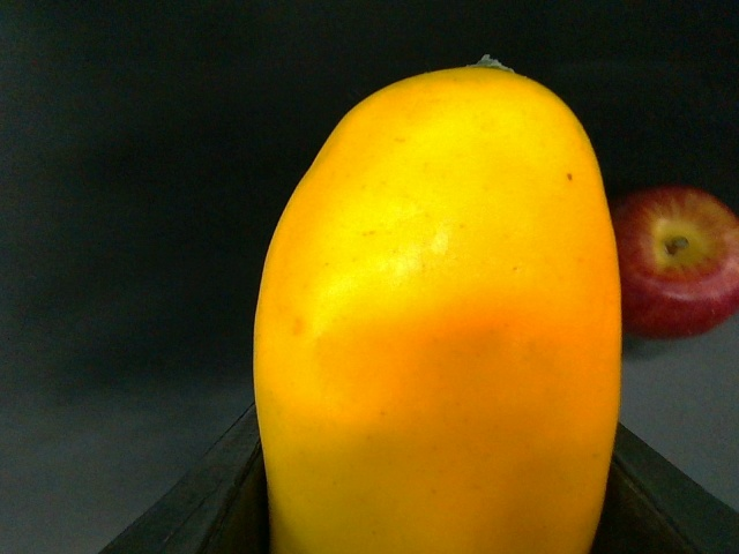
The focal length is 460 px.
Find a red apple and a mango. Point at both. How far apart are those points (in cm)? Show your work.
Red apple: pixel (676, 260), depth ≈ 18.9 cm
Mango: pixel (440, 300), depth ≈ 5.9 cm
Offset in the image plane ≈ 11.9 cm
Depth offset = 18.9 - 5.9 = 13.0 cm
Total distance = sqrt(offset in the image plane^2 + depth offset^2) = sqrt(11.9^2 + 13.0^2) = 17.6 cm
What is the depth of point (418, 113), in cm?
6.7
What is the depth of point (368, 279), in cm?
6.0
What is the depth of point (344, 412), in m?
0.06
